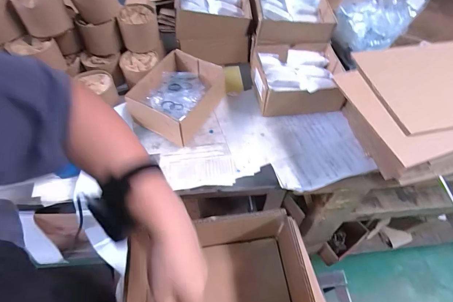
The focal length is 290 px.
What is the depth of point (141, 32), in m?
0.678
